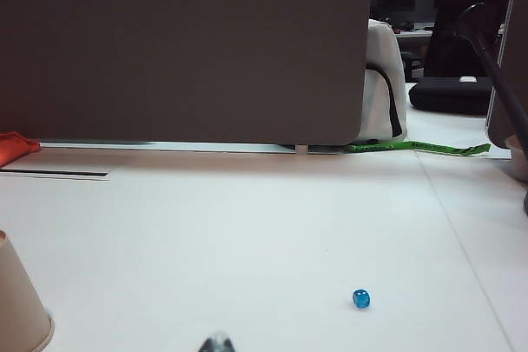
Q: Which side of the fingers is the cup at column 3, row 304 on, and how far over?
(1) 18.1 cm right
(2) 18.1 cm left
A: (2)
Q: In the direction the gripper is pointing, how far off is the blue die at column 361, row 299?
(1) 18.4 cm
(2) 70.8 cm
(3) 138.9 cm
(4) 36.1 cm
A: (1)
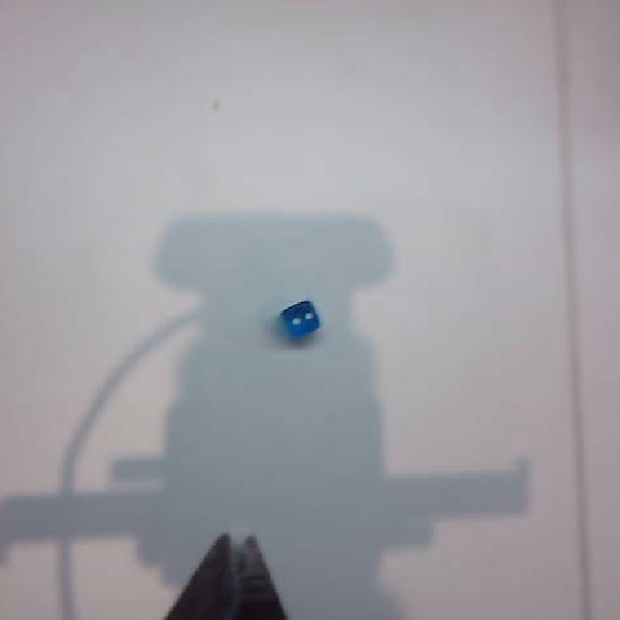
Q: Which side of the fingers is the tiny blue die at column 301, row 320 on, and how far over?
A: 1.0 cm right
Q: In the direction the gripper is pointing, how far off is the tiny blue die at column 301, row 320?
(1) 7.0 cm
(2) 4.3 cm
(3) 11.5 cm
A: (3)
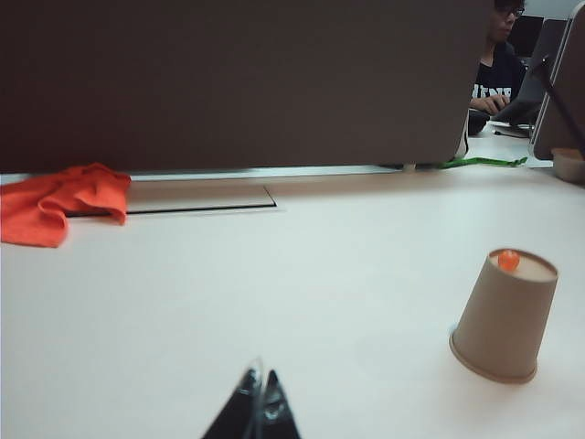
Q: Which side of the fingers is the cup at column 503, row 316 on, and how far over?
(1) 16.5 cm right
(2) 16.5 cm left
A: (1)
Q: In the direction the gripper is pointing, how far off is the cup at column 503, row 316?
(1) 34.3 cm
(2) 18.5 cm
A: (2)
